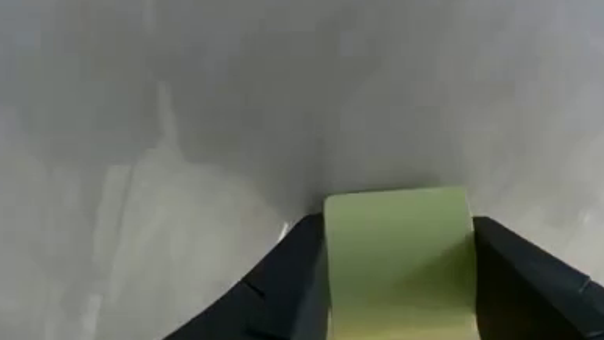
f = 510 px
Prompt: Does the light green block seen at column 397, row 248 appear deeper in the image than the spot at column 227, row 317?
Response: Yes

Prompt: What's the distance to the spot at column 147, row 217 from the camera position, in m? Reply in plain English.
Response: The spot at column 147, row 217 appears at a camera distance of 0.102 m.

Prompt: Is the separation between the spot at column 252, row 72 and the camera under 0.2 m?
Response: Yes

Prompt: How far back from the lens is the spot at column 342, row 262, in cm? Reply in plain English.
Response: The camera sees the spot at column 342, row 262 at a depth of 9.4 cm.

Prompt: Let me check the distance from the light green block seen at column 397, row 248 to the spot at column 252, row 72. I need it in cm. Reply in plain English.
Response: In the real scene, the light green block seen at column 397, row 248 and the spot at column 252, row 72 are separated by 4.1 cm, point to point.

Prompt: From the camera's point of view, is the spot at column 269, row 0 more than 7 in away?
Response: No

